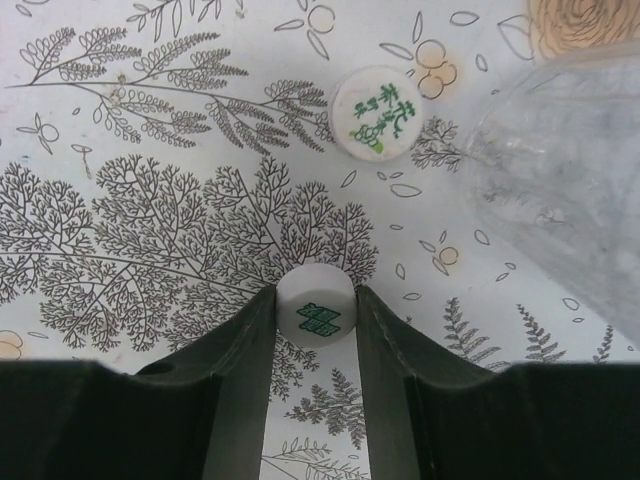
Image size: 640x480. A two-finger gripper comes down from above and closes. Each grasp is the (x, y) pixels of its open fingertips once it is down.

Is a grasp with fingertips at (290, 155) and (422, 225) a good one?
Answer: No

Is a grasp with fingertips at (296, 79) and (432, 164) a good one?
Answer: Yes

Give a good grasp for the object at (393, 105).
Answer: [[355, 189], [396, 33]]

